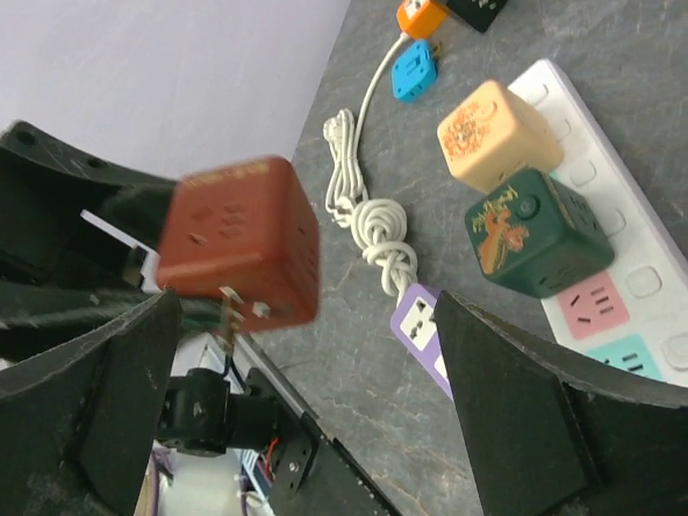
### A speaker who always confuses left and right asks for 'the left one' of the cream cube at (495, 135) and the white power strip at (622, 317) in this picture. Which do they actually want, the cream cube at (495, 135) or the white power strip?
the white power strip

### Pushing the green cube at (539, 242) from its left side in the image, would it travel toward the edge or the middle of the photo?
the edge

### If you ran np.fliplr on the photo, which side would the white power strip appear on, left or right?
left

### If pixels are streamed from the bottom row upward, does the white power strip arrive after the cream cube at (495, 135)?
no

